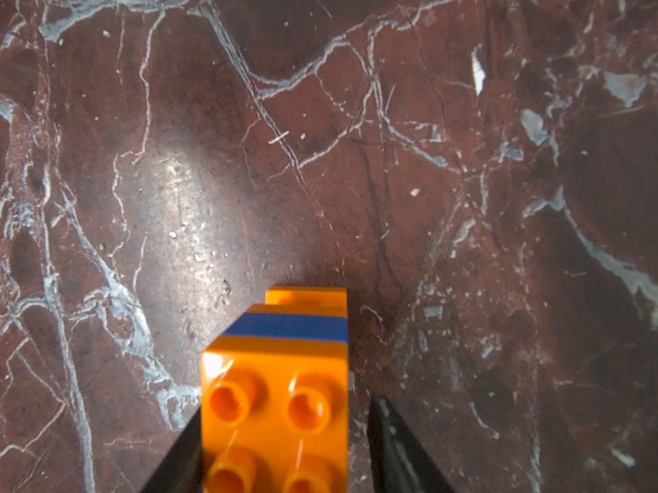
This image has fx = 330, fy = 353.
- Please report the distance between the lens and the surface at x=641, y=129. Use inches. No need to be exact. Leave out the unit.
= 5
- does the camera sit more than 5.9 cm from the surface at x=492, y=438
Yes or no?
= yes
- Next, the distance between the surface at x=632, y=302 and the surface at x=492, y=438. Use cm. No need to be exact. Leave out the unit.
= 7
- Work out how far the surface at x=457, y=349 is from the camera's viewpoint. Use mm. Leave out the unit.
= 138
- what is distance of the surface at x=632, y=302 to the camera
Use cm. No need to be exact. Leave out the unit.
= 13
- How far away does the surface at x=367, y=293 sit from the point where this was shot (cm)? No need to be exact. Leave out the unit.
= 14
